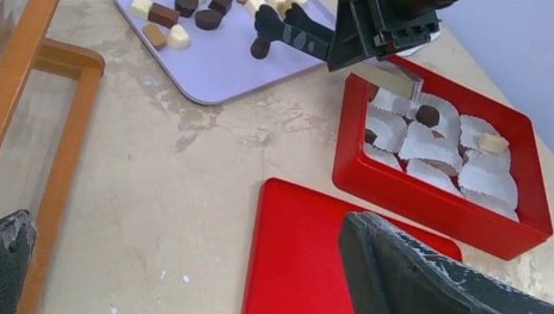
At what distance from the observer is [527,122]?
727mm

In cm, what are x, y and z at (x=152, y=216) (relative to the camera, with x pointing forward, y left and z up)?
(48.7, 12.1, -5.7)

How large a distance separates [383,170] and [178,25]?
0.299 m

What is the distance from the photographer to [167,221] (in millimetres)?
492

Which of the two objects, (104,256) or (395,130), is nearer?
(104,256)

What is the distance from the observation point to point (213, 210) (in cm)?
52.0

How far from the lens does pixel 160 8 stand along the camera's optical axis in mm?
621

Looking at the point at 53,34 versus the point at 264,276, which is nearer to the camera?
the point at 264,276

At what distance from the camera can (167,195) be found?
0.508 m

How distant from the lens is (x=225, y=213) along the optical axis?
0.523m

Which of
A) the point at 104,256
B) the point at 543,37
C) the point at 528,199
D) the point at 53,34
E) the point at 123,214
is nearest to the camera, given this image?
the point at 104,256

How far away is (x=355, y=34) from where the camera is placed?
0.495 meters

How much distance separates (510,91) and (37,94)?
0.743m

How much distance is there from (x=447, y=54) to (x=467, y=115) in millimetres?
160

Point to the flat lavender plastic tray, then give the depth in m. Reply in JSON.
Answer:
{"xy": [225, 73], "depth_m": 0.629}

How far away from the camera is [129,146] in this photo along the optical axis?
520mm

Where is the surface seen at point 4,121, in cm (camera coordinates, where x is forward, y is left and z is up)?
(30.7, 17.3, 2.2)

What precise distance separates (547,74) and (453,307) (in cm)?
86.1
